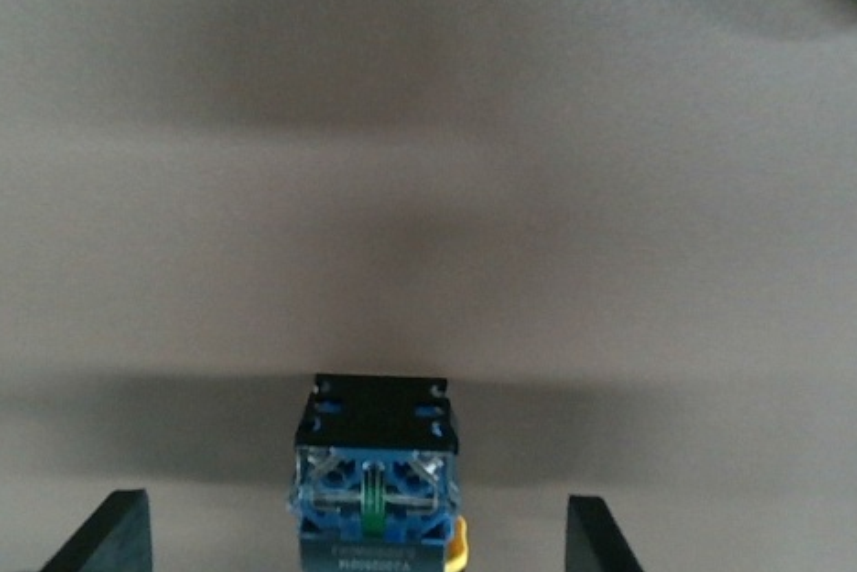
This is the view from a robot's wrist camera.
To get my fingers lined up with the yellow button at 374,534, which way and how far do I move sideways? Give it in millimeters. No need to be exact. Reply in plain English.
=> Seen from the wrist camera, the yellow button at 374,534 is offset from the fingertips by 3 mm right.
